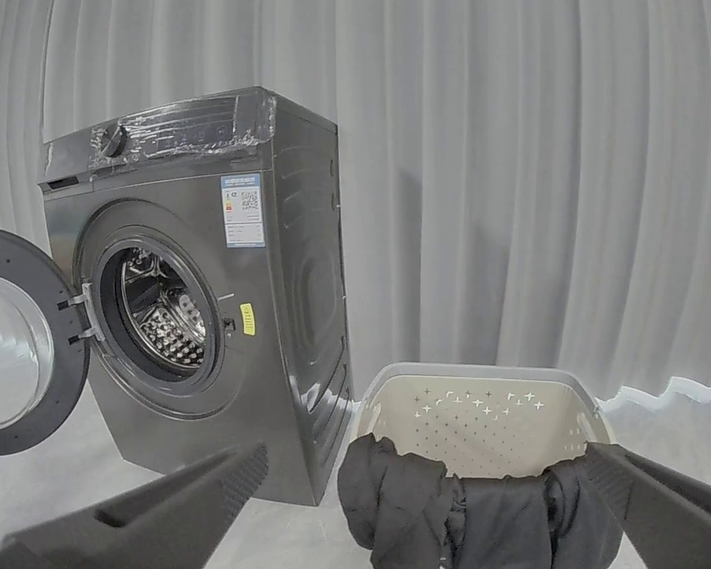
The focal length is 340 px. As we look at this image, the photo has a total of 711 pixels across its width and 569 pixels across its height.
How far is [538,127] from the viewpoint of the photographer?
0.74 meters

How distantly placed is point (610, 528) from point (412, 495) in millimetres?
278

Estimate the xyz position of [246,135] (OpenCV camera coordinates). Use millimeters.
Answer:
(-164, -213, 471)

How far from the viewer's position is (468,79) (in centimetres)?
76.4

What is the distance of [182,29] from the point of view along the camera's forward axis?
90.1 centimetres

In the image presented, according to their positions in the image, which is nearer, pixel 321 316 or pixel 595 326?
pixel 321 316

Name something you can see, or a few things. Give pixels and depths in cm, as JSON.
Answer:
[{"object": "clothes", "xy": [469, 524], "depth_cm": 37.3}]

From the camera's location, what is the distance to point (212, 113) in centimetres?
48.3

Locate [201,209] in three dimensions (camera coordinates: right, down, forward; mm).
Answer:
(-252, -118, 533)

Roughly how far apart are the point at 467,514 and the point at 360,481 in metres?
0.15

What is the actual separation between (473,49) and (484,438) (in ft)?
3.09

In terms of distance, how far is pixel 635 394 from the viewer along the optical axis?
882mm

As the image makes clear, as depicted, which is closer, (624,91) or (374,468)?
(374,468)

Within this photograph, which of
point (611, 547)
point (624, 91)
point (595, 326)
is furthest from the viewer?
point (595, 326)

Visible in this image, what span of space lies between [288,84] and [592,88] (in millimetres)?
809

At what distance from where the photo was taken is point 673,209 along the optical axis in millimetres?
693

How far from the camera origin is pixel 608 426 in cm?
39.8

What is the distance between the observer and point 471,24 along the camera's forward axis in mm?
715
